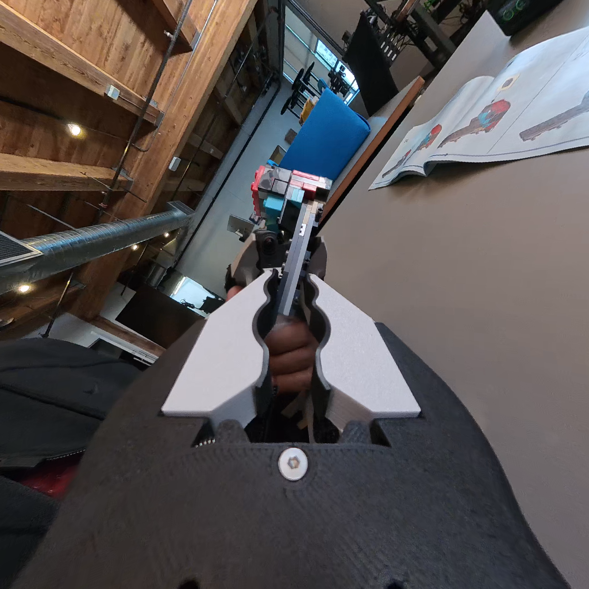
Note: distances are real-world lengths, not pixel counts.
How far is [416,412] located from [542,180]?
8.18 inches

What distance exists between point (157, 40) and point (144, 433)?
5197 mm

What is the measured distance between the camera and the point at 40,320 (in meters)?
4.022

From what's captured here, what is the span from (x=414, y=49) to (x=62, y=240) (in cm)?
473.9

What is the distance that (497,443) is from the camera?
114 millimetres

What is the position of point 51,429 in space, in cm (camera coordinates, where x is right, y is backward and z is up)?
(-22.3, -22.7, -12.4)

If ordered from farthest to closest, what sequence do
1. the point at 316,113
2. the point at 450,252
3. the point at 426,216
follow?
the point at 316,113 > the point at 426,216 > the point at 450,252

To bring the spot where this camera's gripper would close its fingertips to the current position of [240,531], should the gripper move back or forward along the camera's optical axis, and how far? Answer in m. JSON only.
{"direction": "back", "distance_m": 0.111}

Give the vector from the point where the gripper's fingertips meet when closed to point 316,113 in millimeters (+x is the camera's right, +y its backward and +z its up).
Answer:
(97, -922, 773)

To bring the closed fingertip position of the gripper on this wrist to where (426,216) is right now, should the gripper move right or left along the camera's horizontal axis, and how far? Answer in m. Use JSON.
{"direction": "right", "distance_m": 0.145}

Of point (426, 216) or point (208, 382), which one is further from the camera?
point (426, 216)

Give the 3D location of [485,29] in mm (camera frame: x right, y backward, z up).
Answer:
(341, -442, 473)

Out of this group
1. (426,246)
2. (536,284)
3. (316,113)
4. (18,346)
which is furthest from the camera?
(316,113)

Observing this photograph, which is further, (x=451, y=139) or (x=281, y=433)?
(x=451, y=139)

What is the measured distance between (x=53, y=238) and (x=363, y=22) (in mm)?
3327

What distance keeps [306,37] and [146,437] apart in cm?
697.8

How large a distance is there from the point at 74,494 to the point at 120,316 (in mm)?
2726

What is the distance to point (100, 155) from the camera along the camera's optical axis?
371.0 centimetres

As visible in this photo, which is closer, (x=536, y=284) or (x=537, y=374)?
(x=537, y=374)

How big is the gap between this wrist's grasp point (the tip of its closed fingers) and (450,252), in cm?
14.6

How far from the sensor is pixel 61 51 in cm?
217.9

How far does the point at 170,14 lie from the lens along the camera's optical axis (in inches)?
116.43

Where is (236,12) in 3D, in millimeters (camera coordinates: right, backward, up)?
(-827, -3555, 4062)

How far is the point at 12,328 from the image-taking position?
3522 mm

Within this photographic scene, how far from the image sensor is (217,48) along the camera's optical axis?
369.0 centimetres

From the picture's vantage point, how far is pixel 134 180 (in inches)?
168.73

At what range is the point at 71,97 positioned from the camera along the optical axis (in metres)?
2.813
